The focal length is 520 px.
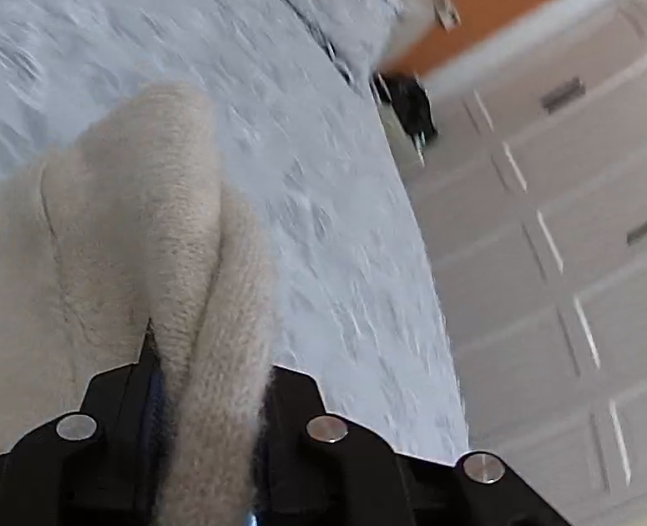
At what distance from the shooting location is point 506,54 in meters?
2.391

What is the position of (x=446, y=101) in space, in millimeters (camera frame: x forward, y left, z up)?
(2549, -667, 809)

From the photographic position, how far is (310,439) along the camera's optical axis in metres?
0.080

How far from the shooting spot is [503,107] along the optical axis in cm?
233.3

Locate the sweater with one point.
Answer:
[154, 238]

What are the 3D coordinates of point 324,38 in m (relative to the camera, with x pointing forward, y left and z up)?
(1.427, -0.023, 0.655)

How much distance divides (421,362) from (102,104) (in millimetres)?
761

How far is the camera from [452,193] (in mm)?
2279

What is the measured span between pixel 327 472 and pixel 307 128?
95.3 cm

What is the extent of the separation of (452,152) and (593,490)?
5.334 feet

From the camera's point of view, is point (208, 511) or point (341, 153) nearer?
point (208, 511)

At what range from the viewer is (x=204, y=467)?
81mm

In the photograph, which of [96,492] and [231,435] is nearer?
[96,492]

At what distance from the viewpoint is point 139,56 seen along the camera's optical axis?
53.6 cm

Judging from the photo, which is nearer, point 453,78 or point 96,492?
point 96,492

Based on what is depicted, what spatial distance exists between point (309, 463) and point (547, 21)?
9.090 feet

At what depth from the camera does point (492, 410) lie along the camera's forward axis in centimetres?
172.3

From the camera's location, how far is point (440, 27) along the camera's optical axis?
7.391 ft
